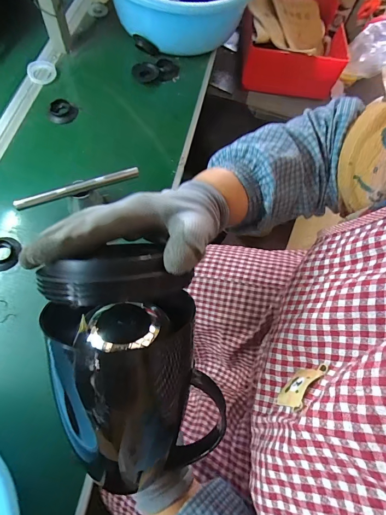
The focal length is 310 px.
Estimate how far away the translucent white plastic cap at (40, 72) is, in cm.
67.5
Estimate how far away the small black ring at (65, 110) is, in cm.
64.3
